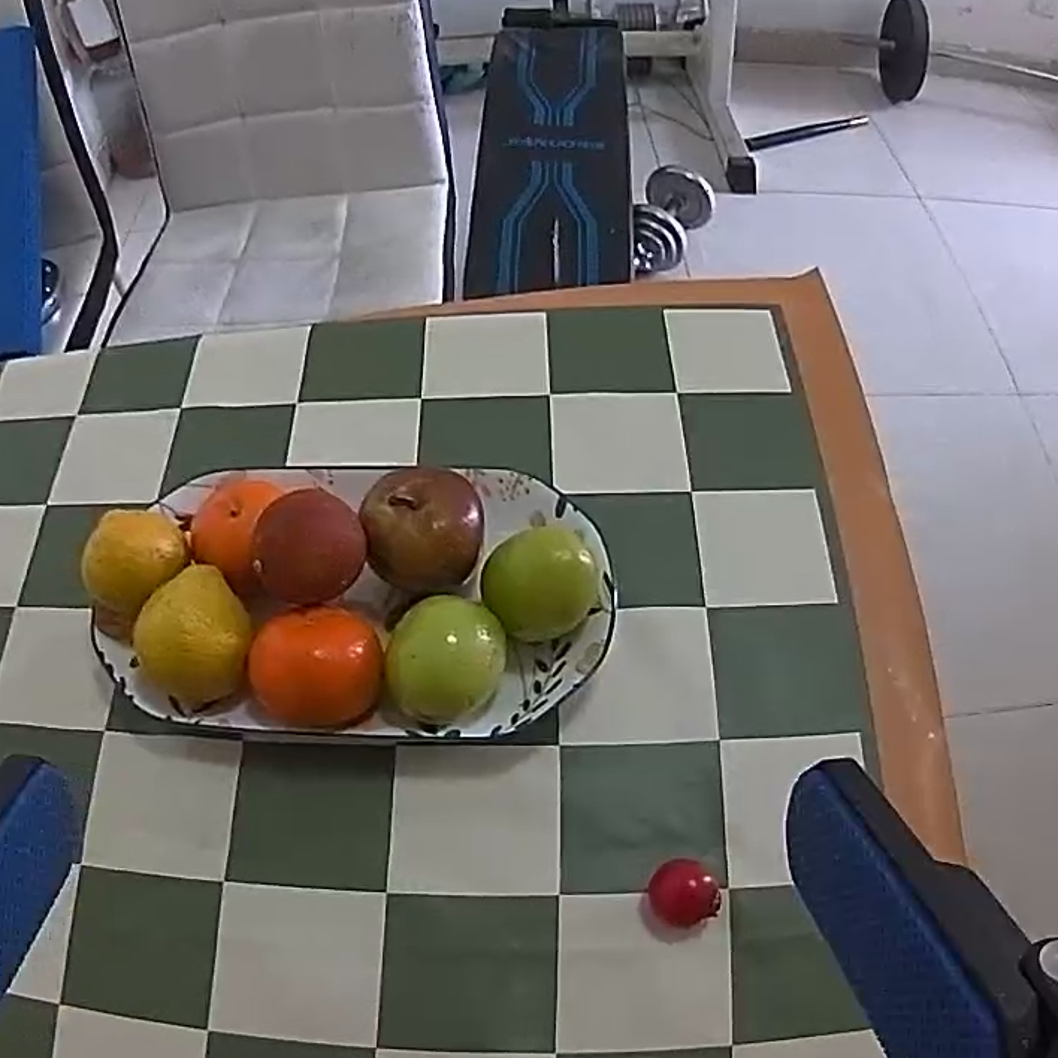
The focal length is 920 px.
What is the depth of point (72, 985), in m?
0.381
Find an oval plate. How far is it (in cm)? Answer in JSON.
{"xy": [546, 670], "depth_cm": 44.2}
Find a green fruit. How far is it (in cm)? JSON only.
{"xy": [537, 576], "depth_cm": 42.4}
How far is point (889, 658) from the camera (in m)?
0.431
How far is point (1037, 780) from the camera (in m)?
1.021
